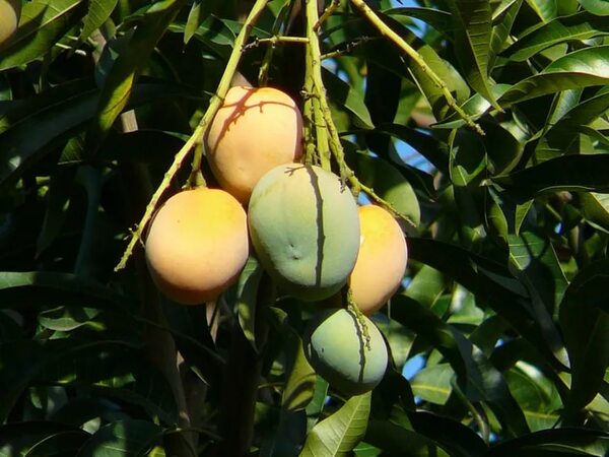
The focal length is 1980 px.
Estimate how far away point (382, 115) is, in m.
2.027
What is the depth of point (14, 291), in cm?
190.9
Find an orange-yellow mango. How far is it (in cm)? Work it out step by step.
Location: (253, 137)
Opposite edges: (222, 187), (281, 91)
Span in pixels = √((281 − 222)² + (187 − 91)²) = 113 px
True span ≈ 8.4 cm
Distance from the camera = focal length × true span ÷ span in pixels = 1980 × 8.4 ÷ 113 = 147.2 cm
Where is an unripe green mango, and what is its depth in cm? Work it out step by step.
Location: (305, 230)
Opposite edges: (285, 165), (324, 298)
Span in pixels = √((324 − 285)² + (298 − 165)²) = 139 px
True span ≈ 9.9 cm
Distance from the camera = focal length × true span ÷ span in pixels = 1980 × 9.9 ÷ 139 = 141.0 cm
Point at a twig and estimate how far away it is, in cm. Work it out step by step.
Location: (275, 41)
Opposite edges: (244, 46), (308, 39)
Span in pixels = √((308 − 244)² + (46 − 39)²) = 64 px
True span ≈ 5.0 cm
Distance from the camera = focal length × true span ÷ span in pixels = 1980 × 5.0 ÷ 64 = 154.7 cm
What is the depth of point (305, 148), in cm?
149.4
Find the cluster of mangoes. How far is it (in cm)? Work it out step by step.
Location: (282, 236)
Opposite edges: (206, 135), (386, 364)
Span in pixels = √((386 − 206)² + (364 − 135)²) = 291 px
True span ≈ 21.4 cm
Distance from the camera = focal length × true span ÷ span in pixels = 1980 × 21.4 ÷ 291 = 145.6 cm
